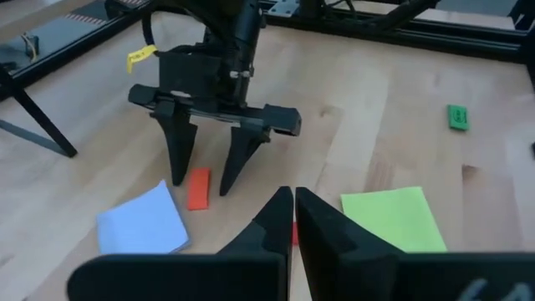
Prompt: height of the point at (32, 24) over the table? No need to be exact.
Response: 0.14 metres

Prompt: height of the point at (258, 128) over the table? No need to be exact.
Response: 0.06 metres

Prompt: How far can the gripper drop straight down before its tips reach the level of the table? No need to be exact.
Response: 0.15 metres

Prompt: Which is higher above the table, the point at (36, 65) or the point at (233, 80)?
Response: the point at (233, 80)

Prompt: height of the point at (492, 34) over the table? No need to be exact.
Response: 0.02 metres

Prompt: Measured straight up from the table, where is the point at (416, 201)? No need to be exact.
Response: 0.02 metres

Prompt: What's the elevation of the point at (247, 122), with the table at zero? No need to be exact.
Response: 0.07 metres

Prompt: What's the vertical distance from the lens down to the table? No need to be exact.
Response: 0.24 metres

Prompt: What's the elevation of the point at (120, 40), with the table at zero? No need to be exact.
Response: 0.00 metres

